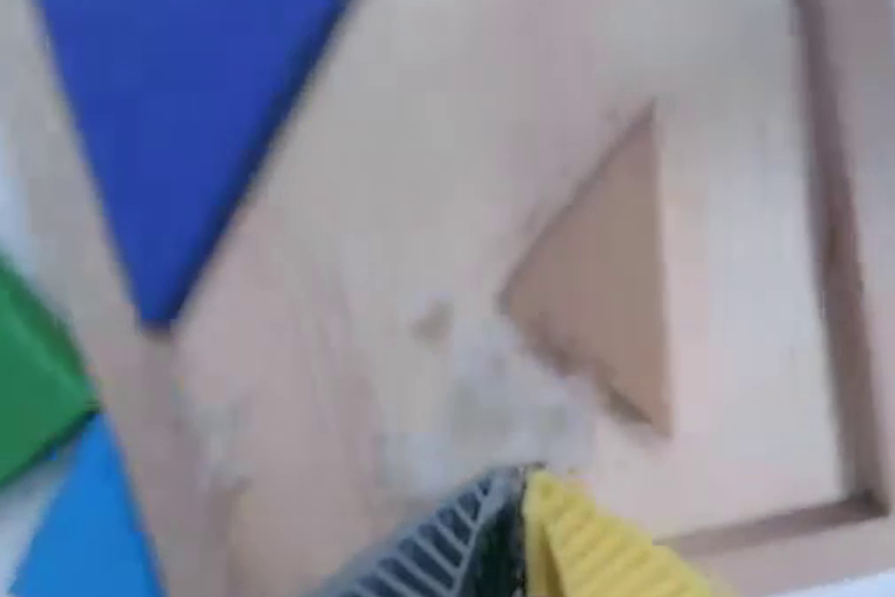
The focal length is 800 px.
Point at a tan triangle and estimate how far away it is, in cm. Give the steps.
Location: (585, 293)
Edge pixels: (511, 281), (663, 272)
Span in pixels = √((663 - 511)² + (281 - 272)²) = 152 px
True span ≈ 2.3 cm
Depth = focal length × true span / span in pixels = 800 × 2.3 / 152 = 12.1 cm
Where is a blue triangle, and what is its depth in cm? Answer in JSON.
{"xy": [186, 38], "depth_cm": 11.0}
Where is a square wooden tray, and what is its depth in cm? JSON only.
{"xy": [498, 50], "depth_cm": 11.3}
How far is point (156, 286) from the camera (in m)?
0.120
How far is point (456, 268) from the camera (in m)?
0.122
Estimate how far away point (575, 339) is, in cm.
12.5
